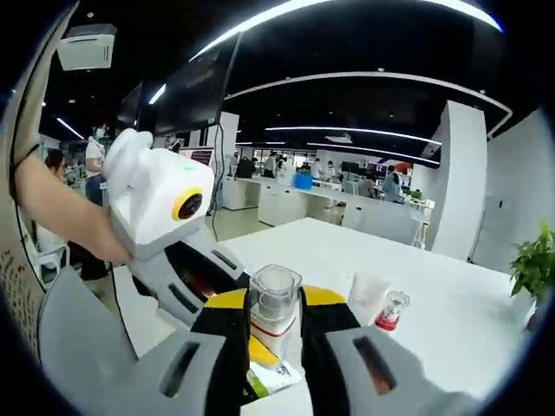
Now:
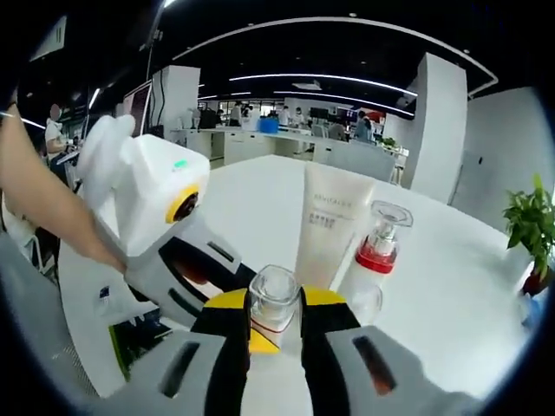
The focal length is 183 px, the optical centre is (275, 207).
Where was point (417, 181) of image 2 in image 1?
[441, 236]
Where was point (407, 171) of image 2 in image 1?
[431, 226]
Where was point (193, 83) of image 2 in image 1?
[232, 129]
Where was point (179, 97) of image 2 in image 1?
[217, 142]
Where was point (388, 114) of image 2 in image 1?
[415, 165]
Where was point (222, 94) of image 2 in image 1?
[257, 142]
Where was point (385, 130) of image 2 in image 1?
[412, 181]
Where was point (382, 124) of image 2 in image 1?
[410, 175]
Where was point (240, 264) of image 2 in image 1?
moved
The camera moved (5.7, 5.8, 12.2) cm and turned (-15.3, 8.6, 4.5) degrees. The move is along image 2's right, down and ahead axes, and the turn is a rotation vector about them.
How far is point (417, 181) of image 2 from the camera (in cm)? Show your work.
In image 1: (441, 236)
Lens distortion: too large to triangulate
Estimated depth ~ 188.0 cm
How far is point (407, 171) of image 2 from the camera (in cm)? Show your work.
In image 1: (431, 226)
Lens distortion: too large to triangulate
Estimated depth ~ 219.1 cm
